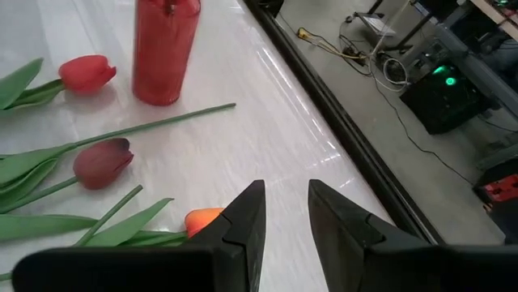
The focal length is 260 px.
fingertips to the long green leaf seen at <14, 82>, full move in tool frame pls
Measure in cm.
20.4 to the left, 3.2 up and 11.0 forward
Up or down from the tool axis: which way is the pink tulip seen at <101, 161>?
down
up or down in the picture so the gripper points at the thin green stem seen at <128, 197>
down
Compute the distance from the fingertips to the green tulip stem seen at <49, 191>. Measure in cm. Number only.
20.2
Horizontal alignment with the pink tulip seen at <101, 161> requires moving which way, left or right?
left
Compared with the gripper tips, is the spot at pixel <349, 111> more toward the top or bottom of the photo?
top
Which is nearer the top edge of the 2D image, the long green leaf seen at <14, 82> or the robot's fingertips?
the long green leaf seen at <14, 82>
